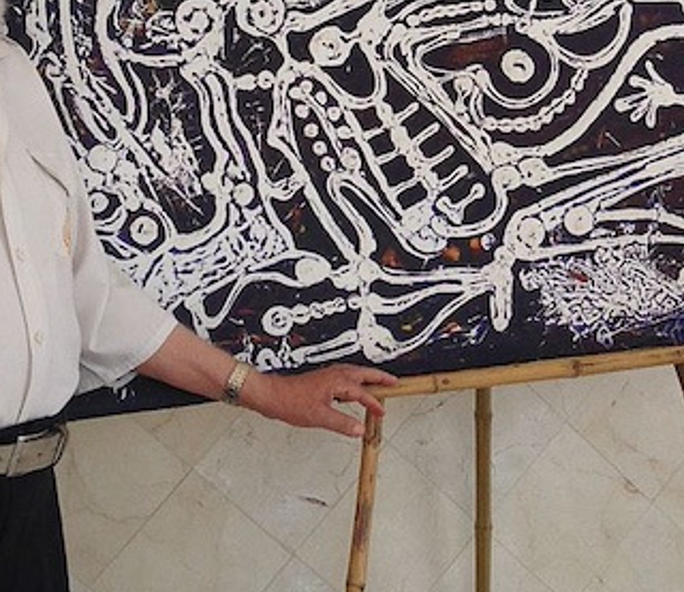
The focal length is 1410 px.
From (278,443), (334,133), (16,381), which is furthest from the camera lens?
(278,443)

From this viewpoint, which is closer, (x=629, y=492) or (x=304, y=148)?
(x=304, y=148)

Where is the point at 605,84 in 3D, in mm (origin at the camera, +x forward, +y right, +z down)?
(2245, 424, -340)

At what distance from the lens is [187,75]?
2042mm

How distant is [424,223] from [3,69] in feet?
2.17

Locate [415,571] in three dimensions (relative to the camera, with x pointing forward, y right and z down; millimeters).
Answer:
(2695, 139, 518)

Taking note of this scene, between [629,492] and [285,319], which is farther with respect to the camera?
[629,492]

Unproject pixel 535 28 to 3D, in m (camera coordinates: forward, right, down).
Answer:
(2.22, 0.31, -0.42)

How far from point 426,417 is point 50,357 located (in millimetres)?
1026

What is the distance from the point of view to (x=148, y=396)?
204cm

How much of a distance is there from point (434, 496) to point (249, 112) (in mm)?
960

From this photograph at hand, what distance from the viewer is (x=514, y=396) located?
2739 mm

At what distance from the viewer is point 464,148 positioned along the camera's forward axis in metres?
2.17

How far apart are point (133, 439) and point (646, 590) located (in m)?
1.10

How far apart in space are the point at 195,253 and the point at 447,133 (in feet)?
1.43

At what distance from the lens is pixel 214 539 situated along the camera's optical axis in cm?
255

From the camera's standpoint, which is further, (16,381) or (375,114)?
(375,114)

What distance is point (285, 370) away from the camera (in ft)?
6.77

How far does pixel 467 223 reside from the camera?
7.06ft

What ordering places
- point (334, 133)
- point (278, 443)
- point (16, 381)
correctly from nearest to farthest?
point (16, 381), point (334, 133), point (278, 443)

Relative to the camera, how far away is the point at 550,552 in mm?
2796

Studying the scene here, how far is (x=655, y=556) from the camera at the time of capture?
2877 millimetres

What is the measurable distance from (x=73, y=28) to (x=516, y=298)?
78 centimetres
